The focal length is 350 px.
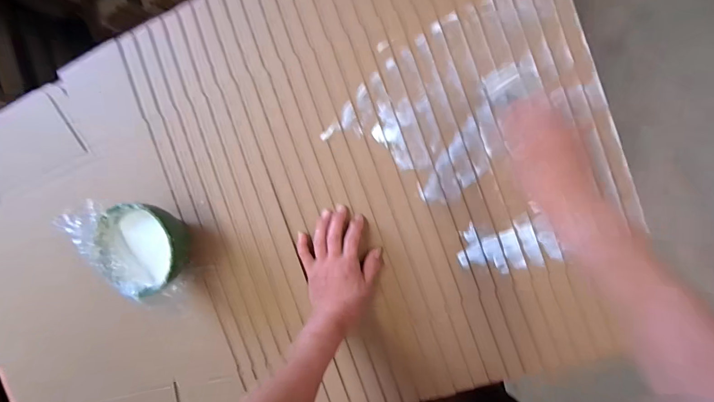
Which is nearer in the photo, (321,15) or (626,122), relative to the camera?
(321,15)

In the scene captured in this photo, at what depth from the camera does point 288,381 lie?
1.227ft

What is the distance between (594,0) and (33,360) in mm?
1822

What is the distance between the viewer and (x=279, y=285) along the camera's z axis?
1.773 ft

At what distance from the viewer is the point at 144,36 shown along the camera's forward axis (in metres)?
0.556

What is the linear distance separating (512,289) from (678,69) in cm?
109.4

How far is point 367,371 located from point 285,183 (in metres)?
0.313

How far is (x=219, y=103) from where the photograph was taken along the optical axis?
53.9 cm

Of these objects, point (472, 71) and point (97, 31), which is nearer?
point (472, 71)

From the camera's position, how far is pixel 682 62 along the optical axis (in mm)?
1034

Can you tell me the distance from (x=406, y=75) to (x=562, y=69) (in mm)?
212

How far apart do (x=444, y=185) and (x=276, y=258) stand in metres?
0.275

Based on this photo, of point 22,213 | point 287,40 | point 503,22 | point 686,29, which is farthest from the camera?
point 686,29

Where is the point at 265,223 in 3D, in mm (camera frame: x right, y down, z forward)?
(-138, 35, 535)

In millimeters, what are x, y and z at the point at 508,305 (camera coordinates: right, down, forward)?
(221, 152, 498)

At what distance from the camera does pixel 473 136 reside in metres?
0.483

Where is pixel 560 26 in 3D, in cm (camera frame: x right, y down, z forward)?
(27.6, -23.6, 46.2)

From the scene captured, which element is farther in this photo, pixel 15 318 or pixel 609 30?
pixel 609 30

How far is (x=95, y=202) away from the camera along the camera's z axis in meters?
0.540

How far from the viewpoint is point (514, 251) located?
487mm

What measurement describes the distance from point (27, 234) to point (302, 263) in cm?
62.9

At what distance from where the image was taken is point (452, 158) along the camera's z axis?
49.0cm

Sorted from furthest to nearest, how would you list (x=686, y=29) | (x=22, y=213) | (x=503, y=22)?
1. (x=686, y=29)
2. (x=22, y=213)
3. (x=503, y=22)
